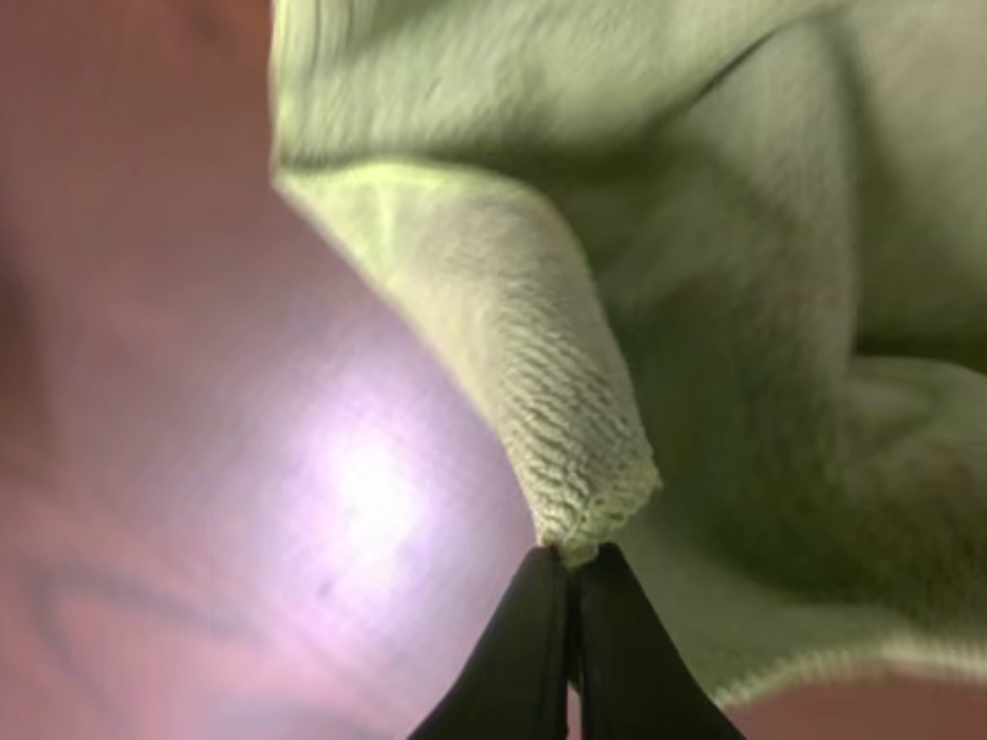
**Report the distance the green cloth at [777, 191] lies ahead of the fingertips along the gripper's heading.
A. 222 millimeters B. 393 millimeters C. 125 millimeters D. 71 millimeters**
C. 125 millimeters

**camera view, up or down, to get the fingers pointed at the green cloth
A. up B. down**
A. up

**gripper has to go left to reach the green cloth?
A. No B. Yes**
A. No

